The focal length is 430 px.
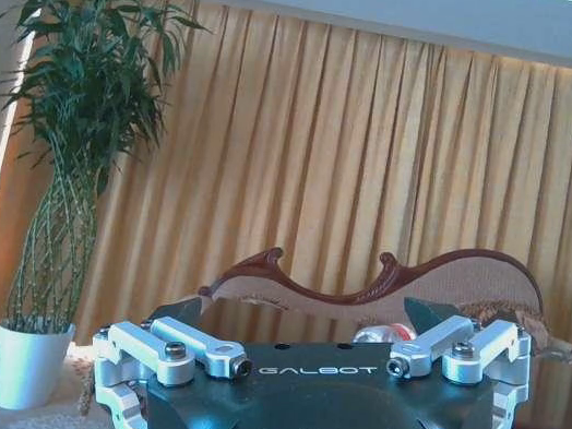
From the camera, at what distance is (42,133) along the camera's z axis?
201.5 cm

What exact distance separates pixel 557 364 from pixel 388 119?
198.3 cm

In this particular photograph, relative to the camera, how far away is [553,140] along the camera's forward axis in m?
2.751

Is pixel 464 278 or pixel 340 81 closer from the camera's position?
pixel 464 278

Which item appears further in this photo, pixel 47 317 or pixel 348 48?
pixel 348 48

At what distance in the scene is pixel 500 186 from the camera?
272.7 cm

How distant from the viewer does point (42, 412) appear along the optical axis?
6.201ft

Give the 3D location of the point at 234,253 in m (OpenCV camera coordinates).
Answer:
(-0.324, 0.244, 2.691)

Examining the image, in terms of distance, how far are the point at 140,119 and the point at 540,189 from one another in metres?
2.472

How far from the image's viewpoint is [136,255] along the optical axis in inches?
104.11

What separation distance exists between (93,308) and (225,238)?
0.919 m

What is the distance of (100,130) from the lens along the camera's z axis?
77.09 inches

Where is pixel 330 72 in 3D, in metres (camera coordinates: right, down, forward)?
(0.282, -0.908, 2.730)

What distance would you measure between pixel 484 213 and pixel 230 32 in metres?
1.994

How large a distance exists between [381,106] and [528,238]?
1.240 meters

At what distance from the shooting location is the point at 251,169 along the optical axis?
106.76 inches

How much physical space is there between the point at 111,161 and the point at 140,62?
1.949ft

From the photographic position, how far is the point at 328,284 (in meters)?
2.677

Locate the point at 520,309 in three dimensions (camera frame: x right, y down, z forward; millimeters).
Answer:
(1022, 414, 1883)

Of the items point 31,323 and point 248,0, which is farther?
point 248,0

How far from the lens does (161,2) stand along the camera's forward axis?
271.7 cm
